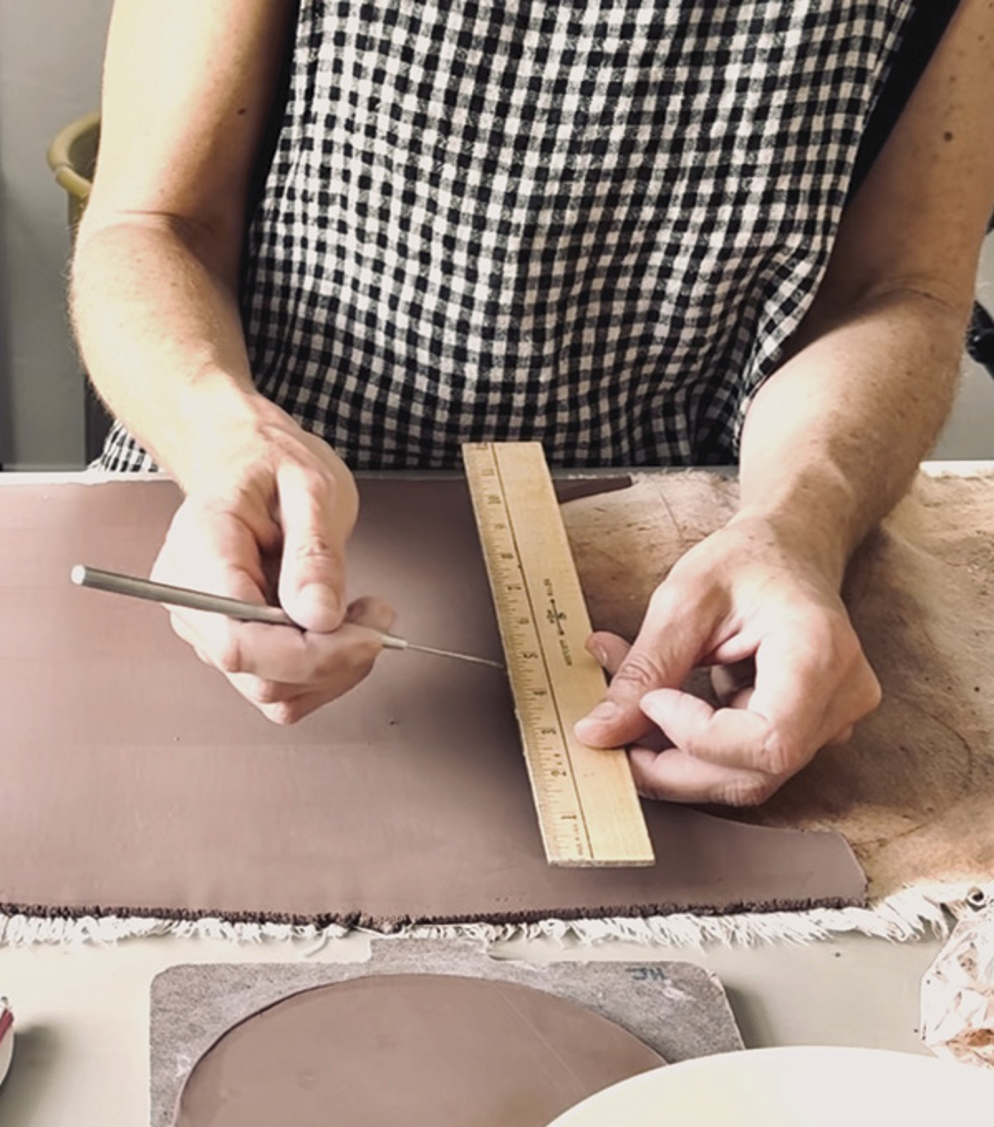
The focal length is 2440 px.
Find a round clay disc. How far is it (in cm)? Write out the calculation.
Pixel: (410, 1058)
Endpoints: (191, 1074), (658, 1054)
Apparent size = sqrt((658 - 191)**2 + (1074 - 1054)**2) = 467 px
True size ~ 12.5 cm
Depth = focal length * true size / apparent size = 2440 * 12.5 / 467 = 65.3 cm
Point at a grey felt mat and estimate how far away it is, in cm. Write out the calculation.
Pixel: (603, 990)
Endpoints: (151, 1010), (723, 990)
Apparent size = sqrt((723 - 151)**2 + (1010 - 990)**2) = 572 px
True size ~ 15.9 cm
Depth = focal length * true size / apparent size = 2440 * 15.9 / 572 = 67.8 cm
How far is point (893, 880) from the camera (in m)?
0.742
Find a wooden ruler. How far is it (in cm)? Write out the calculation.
Pixel: (552, 662)
Endpoints: (496, 443), (602, 864)
Apparent size = sqrt((602 - 496)**2 + (864 - 443)**2) = 434 px
True size ~ 14.4 cm
Depth = focal length * true size / apparent size = 2440 * 14.4 / 434 = 81.0 cm
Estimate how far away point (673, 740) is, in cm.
75.8
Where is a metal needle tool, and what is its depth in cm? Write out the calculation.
Pixel: (229, 607)
Endpoints: (70, 574), (501, 667)
Apparent size = sqrt((501 - 70)**2 + (667 - 574)**2) = 441 px
True size ~ 12.9 cm
Depth = focal length * true size / apparent size = 2440 * 12.9 / 441 = 71.4 cm
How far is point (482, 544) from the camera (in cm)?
87.2
